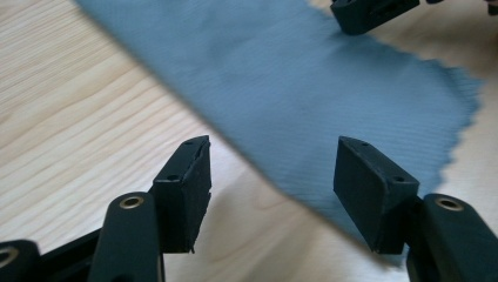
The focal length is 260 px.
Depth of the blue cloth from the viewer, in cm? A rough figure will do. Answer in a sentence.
Relative to the camera, the blue cloth sits at a depth of 15 centimeters.
